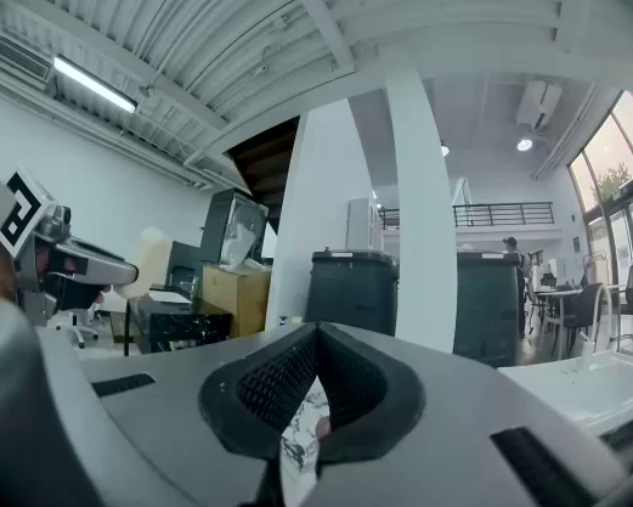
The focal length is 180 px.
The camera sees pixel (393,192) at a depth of 5448 mm.
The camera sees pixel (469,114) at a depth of 2407 mm.
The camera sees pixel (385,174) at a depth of 5058 mm.
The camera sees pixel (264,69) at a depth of 1167 mm.
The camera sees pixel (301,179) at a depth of 1407 mm.
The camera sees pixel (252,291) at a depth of 1181 mm.
